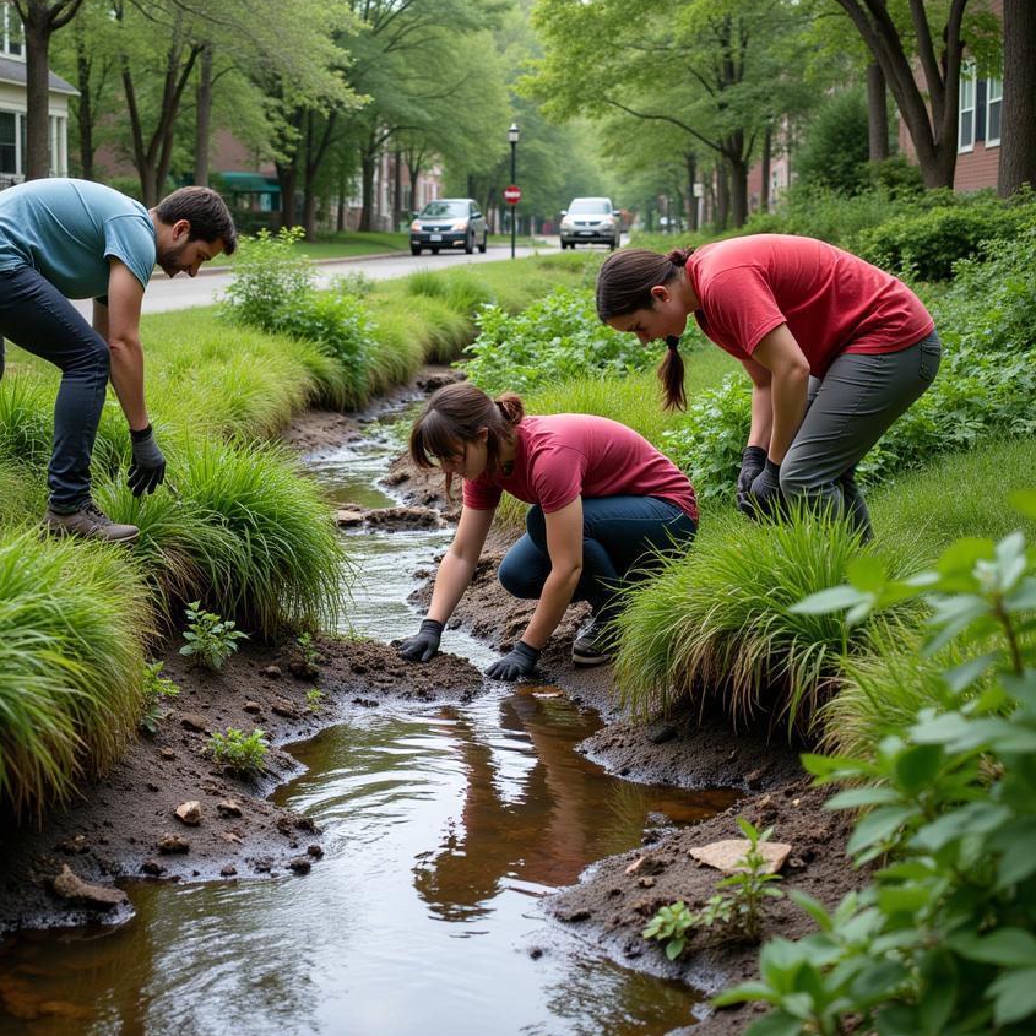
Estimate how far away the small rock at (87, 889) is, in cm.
379.9
